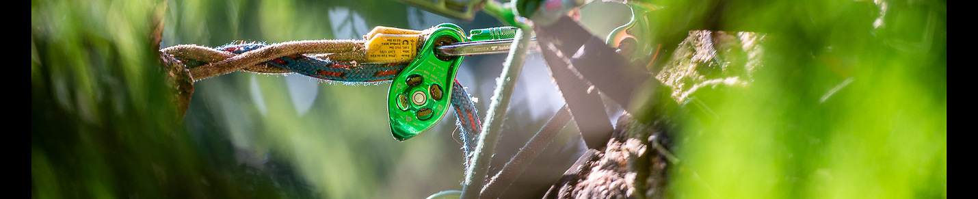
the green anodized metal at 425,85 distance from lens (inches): 22.4
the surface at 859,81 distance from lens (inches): 12.2
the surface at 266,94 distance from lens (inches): 30.5
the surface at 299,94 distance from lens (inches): 31.6
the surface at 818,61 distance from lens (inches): 12.6
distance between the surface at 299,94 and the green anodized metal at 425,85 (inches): 11.5
